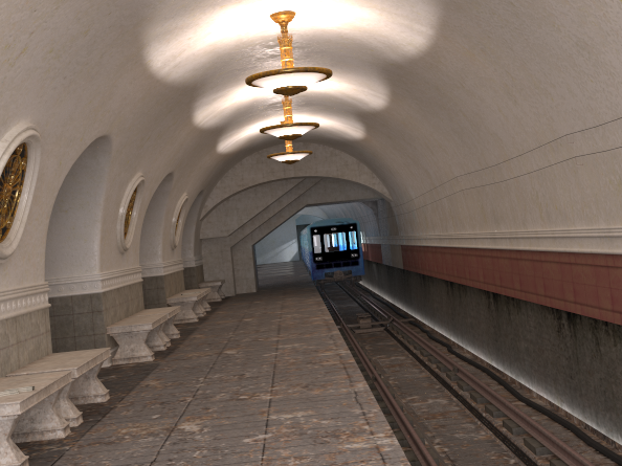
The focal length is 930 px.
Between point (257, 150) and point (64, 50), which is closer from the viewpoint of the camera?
point (64, 50)

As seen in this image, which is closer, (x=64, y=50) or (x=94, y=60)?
(x=64, y=50)

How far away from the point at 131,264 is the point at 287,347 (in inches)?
142

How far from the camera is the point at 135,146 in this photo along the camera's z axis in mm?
12689

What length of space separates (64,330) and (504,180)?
6161mm

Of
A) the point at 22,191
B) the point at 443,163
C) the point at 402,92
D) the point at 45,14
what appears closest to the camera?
the point at 45,14

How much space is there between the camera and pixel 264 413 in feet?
25.7

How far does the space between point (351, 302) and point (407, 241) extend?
37.5ft

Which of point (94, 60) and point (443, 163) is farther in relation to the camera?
point (443, 163)

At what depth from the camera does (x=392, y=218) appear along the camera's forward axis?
1078 inches

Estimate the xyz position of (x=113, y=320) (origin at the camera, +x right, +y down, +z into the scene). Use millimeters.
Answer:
(-2730, 1210, 12973)

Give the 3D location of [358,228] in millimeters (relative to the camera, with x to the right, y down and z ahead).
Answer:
(1939, -181, 37825)

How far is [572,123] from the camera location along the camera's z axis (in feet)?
29.2

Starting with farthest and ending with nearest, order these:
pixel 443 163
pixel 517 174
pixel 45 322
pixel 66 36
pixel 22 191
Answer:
pixel 443 163
pixel 517 174
pixel 45 322
pixel 22 191
pixel 66 36

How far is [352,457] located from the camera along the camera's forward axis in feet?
19.7

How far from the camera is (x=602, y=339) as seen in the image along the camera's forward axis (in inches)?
384

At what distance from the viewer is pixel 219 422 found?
763 centimetres

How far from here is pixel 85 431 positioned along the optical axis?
7.83 meters

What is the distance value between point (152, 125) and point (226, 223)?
514 inches

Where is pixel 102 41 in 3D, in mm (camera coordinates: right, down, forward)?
(-1904, -1746, 8384)

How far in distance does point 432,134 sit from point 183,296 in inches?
251

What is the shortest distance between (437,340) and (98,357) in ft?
37.5

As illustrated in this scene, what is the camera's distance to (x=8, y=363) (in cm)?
820
